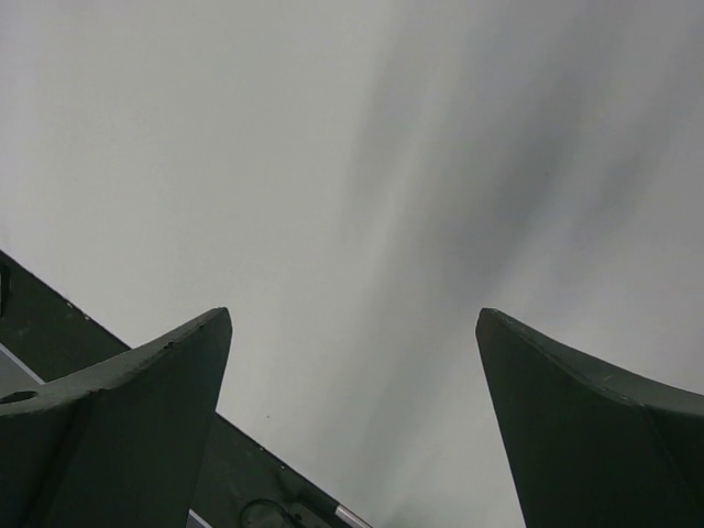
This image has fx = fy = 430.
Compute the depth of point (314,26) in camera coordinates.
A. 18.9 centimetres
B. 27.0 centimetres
B. 27.0 centimetres
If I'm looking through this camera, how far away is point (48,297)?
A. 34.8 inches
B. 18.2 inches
B. 18.2 inches
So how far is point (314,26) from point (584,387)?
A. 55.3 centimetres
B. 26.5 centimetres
B. 26.5 centimetres
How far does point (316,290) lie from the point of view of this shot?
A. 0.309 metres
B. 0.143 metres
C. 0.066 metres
A. 0.309 metres
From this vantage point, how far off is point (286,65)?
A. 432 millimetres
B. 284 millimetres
B. 284 millimetres
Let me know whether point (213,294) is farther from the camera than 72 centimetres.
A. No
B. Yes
A. No
